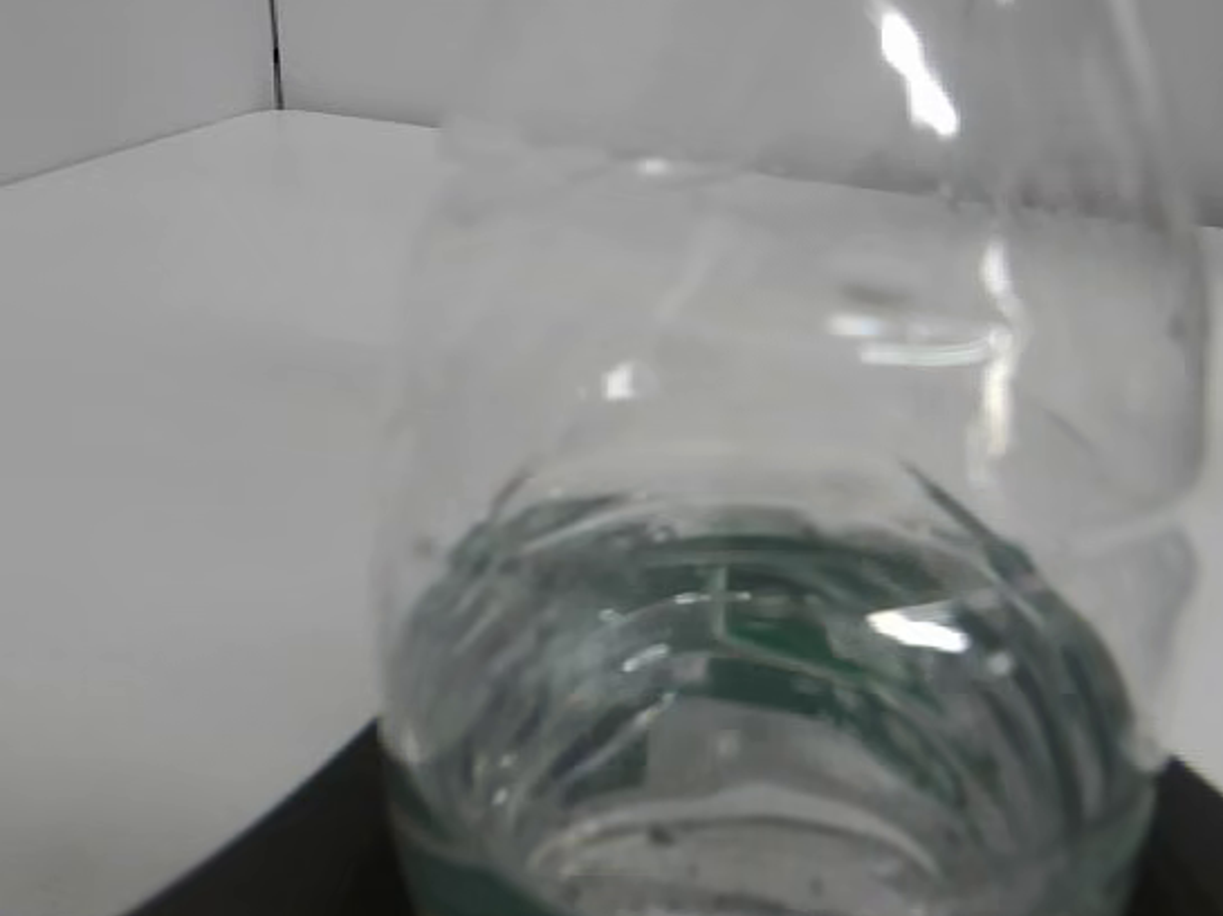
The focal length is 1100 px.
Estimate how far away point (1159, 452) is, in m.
0.321
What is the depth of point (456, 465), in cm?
28.5
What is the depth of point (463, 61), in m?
0.596
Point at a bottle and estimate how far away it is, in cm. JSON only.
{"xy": [824, 364], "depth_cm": 35.9}
